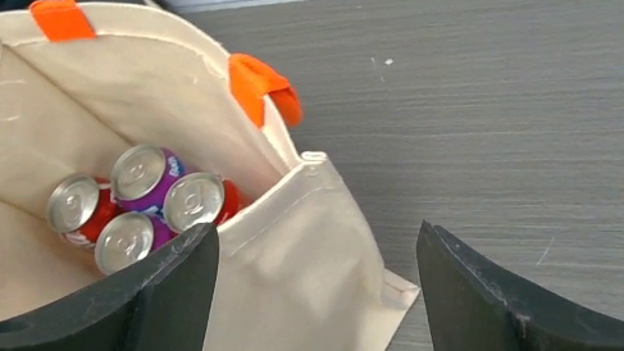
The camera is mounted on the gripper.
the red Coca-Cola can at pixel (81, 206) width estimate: 5 cm
